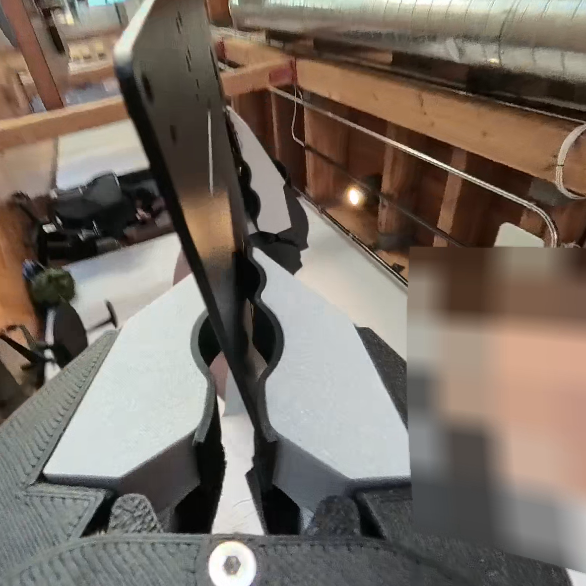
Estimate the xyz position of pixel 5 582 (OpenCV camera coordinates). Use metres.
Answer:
(-0.036, 0.035, 0.045)

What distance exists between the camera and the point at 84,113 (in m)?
3.198

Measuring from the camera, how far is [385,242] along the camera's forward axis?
3789 millimetres

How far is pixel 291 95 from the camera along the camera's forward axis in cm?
432.6

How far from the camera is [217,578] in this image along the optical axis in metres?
0.050

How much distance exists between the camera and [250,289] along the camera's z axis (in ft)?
0.407

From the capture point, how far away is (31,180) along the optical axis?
445.1 cm

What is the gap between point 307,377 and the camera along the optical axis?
3.30 inches

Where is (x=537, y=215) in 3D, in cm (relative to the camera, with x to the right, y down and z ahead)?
(119.2, -39.9, 220.0)

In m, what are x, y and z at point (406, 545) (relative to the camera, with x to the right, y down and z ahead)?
(0.015, 0.035, 0.059)

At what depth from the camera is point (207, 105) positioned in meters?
0.117

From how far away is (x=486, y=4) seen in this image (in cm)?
179.4
